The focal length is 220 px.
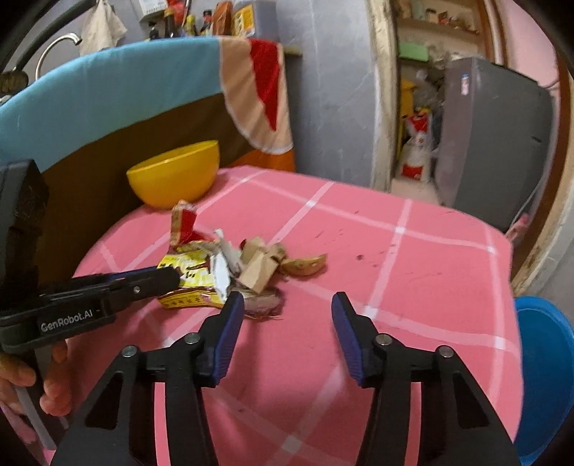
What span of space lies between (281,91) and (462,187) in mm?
880

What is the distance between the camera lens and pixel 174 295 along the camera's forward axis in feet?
0.49

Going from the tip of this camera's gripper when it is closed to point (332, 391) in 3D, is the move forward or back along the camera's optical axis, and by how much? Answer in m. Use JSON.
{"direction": "back", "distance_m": 0.029}

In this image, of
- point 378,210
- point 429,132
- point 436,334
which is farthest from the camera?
point 429,132

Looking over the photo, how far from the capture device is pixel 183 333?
135 millimetres

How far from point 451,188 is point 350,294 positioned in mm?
1093

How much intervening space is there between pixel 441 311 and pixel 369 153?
561mm

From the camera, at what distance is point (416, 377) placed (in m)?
0.06

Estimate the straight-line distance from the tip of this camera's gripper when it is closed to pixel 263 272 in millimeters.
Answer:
23

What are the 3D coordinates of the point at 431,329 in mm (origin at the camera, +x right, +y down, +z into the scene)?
(99, 61, 117)

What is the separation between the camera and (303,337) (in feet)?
0.43

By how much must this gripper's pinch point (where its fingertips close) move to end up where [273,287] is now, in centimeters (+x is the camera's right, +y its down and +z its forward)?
(-1.0, 0.0, 3.4)

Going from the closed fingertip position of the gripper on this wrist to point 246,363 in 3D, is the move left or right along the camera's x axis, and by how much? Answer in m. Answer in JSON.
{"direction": "left", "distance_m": 0.025}

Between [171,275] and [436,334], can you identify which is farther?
[171,275]

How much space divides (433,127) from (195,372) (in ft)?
5.35

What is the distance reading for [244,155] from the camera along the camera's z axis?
444 millimetres

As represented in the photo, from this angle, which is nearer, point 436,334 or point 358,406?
point 358,406

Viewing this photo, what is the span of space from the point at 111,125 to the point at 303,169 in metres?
0.61

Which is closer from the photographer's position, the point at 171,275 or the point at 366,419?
the point at 366,419

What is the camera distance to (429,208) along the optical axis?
0.22 metres

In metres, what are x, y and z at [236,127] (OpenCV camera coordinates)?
(-0.096, -0.225, 0.394)

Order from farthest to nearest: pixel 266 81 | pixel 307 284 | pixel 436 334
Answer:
pixel 266 81 > pixel 307 284 > pixel 436 334

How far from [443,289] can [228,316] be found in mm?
157

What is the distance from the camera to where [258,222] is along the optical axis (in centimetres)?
23.4

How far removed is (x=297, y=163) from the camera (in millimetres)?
709

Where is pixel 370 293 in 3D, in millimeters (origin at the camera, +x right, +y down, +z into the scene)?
(64, 41, 154)

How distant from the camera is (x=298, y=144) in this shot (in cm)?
66.2
